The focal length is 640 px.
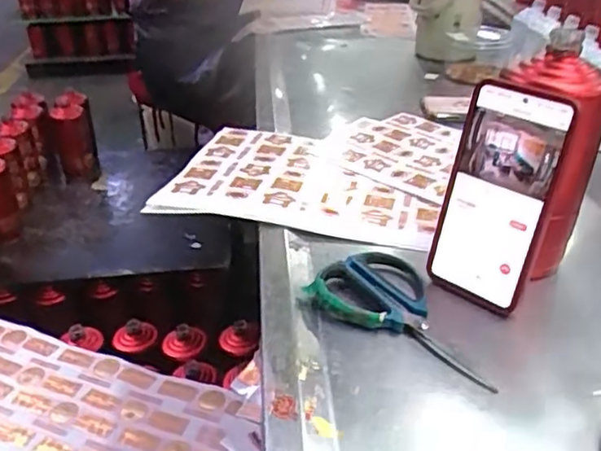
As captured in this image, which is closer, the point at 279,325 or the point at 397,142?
the point at 279,325

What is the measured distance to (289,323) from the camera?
49.7 centimetres

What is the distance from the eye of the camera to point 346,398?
42.7 centimetres

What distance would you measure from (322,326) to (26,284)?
93.7 cm

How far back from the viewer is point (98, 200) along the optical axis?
1.51 meters

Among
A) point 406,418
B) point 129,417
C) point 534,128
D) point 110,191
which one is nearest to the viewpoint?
point 406,418

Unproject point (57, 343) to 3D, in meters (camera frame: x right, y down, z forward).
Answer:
(-0.407, 0.198, 1.067)

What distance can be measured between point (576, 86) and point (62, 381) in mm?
854

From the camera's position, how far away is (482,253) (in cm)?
50.6

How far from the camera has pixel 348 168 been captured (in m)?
0.73

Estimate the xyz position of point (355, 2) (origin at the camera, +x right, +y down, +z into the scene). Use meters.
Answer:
(0.143, -0.581, 1.656)

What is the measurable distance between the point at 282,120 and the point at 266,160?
0.33 meters

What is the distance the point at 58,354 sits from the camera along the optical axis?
3.448 ft

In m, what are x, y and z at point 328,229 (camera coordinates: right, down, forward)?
(0.027, 0.003, 0.607)

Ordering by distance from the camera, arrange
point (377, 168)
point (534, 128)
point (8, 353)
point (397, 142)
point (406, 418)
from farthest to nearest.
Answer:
point (8, 353) → point (397, 142) → point (377, 168) → point (534, 128) → point (406, 418)

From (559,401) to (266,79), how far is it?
670 millimetres

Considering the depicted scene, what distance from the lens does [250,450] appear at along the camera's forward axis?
0.71 meters

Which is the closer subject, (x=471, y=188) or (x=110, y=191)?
(x=471, y=188)

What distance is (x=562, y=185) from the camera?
47.7 cm

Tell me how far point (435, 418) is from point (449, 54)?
34.13 inches

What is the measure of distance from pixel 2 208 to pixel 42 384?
1.446ft

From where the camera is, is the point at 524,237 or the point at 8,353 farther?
the point at 8,353

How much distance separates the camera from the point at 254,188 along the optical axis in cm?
66.4
